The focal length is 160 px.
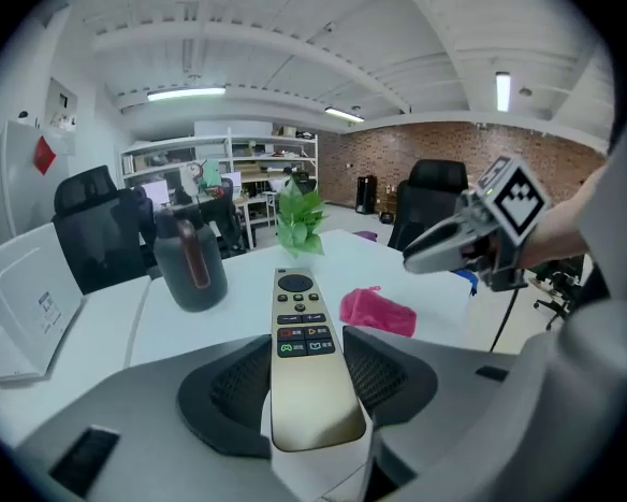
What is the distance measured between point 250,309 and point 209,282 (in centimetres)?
10.9

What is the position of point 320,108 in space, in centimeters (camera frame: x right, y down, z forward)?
(21.5, -368.8, 335.1)

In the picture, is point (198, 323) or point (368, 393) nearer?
point (368, 393)

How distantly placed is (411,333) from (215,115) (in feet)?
14.535

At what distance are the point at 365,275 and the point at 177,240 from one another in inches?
17.72

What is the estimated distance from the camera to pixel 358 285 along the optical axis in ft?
1.318

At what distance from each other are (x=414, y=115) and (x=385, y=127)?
931mm

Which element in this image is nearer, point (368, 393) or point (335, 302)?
point (368, 393)

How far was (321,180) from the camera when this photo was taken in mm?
5766

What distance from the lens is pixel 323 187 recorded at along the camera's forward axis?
5.797 meters

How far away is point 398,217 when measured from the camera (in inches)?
39.85

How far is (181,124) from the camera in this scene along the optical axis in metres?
2.381

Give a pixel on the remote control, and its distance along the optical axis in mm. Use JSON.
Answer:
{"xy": [304, 353], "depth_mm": 85}

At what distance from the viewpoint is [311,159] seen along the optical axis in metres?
3.604

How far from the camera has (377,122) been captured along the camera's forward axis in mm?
3715

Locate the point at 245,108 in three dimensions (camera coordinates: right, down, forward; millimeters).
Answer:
(-1487, -3186, 2698)

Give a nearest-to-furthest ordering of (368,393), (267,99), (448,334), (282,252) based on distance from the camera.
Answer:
(368,393) → (448,334) → (282,252) → (267,99)

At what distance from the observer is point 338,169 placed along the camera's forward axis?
5172 millimetres
